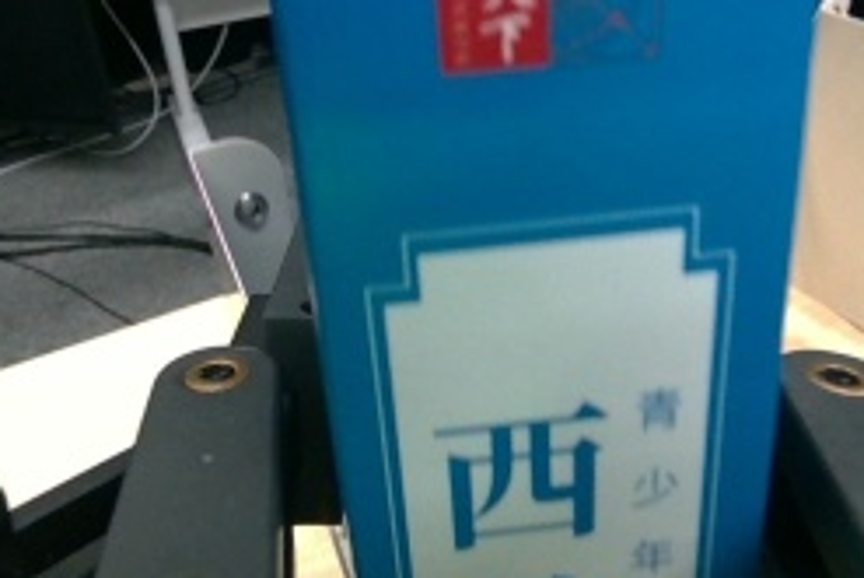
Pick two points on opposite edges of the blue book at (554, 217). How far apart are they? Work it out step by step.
Real size ≈ 3.5 cm
Endpoints: (306, 217), (792, 217)
Size in pixels = 792 − 306 = 486 px
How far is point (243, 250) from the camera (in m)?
0.210
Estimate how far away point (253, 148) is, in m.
0.201
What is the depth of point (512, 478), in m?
0.063
